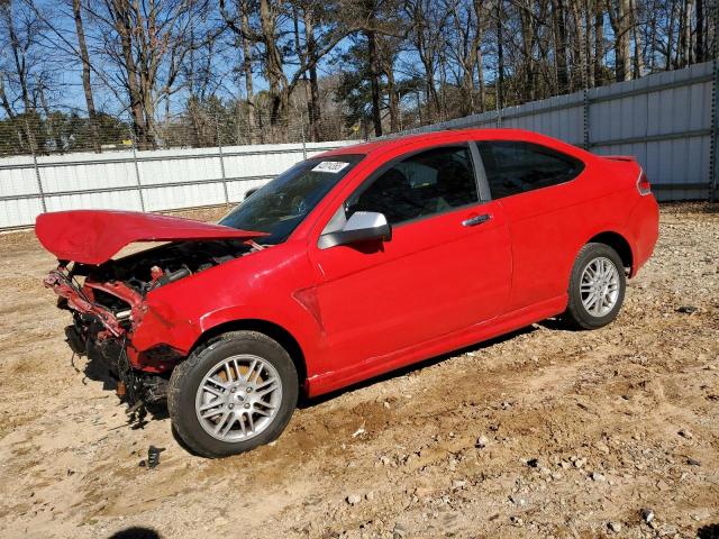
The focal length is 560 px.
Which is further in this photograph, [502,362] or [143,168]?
[143,168]

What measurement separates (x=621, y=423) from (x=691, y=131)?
9.79m

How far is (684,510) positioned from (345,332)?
6.25ft

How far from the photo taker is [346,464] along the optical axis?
3.07 m

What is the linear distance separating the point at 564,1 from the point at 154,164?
19.2m

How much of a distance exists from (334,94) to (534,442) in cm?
4190

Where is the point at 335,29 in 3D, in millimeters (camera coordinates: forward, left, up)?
(28953, 1243, 12339)

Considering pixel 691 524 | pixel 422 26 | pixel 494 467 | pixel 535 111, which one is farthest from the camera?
pixel 422 26

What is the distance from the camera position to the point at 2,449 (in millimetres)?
3609

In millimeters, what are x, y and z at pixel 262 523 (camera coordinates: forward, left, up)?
(2639, 456, -1193)

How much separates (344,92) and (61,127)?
22.9 m

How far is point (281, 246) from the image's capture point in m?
3.35

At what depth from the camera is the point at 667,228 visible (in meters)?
8.91

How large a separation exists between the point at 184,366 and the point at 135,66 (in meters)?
27.9

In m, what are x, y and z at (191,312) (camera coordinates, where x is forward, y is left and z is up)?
(3.02, 0.90, -0.23)

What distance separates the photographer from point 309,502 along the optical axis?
277 cm

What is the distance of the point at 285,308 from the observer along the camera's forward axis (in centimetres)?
325

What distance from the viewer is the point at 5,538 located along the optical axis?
269 cm

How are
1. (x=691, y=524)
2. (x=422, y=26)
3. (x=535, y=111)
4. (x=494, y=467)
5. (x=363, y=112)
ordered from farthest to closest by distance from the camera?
(x=363, y=112) → (x=422, y=26) → (x=535, y=111) → (x=494, y=467) → (x=691, y=524)

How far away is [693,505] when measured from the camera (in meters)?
2.43

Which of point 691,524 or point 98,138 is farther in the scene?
point 98,138

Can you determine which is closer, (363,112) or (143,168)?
(143,168)

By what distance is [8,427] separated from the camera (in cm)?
393
